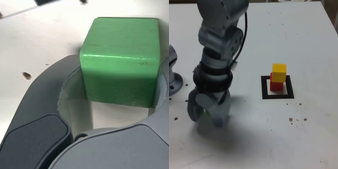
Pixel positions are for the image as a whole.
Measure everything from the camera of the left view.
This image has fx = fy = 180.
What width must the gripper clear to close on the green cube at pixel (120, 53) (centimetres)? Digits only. 4.0
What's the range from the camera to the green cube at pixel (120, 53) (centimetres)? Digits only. 9.1
